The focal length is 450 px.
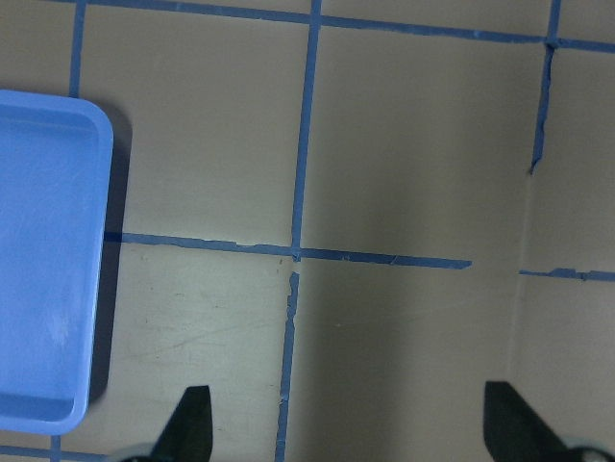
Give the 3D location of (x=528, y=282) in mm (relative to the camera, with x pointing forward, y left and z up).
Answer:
(470, -231, -52)

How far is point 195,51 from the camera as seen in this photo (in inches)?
17.86

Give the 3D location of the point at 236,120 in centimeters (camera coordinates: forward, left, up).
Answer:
(45.8, 7.5, 11.5)

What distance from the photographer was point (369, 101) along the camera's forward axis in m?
0.458

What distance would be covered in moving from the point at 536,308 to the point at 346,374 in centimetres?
21.4

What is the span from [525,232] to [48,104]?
495 millimetres

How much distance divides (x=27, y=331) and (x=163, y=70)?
306 millimetres

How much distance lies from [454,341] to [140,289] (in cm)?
33.5

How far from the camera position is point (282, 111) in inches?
18.03

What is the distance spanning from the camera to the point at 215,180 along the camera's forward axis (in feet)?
1.513

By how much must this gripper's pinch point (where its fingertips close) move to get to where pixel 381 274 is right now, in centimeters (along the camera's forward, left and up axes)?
(30.8, -6.2, 1.3)

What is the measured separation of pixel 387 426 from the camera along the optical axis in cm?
47.7

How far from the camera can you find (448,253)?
46.8cm

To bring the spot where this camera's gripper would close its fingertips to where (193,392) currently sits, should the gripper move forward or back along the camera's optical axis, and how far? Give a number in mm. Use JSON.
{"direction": "back", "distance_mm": 20}

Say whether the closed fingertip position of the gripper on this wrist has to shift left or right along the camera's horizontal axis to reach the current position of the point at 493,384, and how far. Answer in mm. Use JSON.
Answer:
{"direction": "right", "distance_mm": 46}

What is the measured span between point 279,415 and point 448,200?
0.289 meters

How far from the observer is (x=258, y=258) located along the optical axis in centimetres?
46.6

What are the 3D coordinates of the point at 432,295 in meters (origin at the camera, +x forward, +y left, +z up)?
(0.470, -0.129, -0.066)

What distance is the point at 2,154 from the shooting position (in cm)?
45.6

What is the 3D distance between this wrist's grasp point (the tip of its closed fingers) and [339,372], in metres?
0.327

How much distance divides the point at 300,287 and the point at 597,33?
40.4 centimetres

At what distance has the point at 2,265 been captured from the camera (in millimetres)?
461
